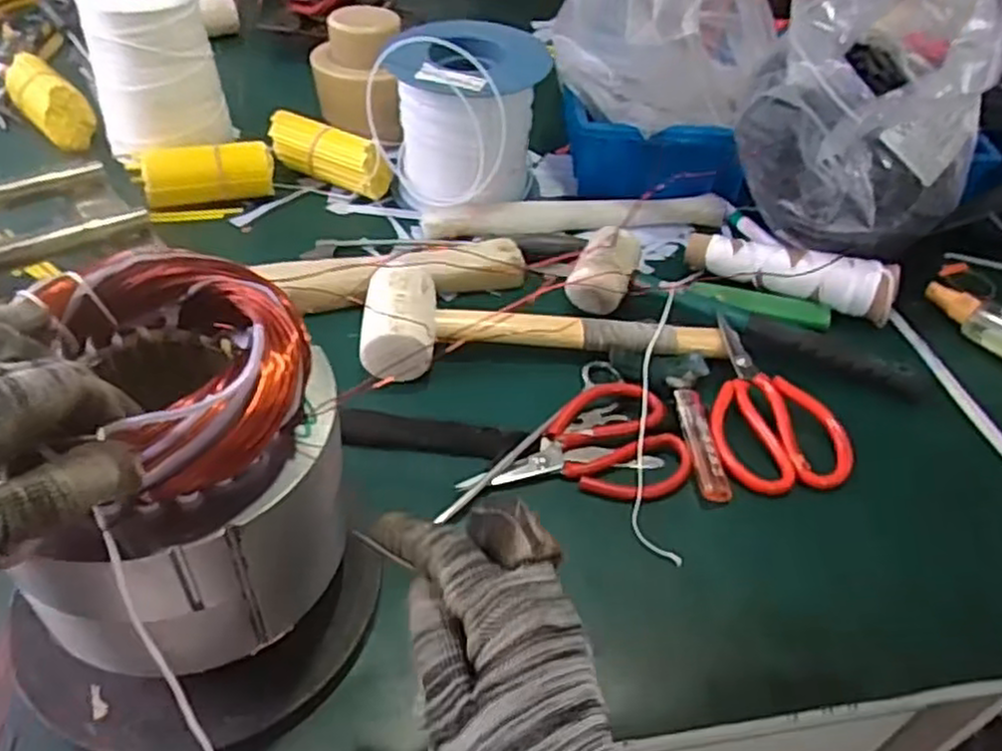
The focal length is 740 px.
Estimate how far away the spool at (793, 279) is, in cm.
64.6
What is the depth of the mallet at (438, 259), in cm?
62.1
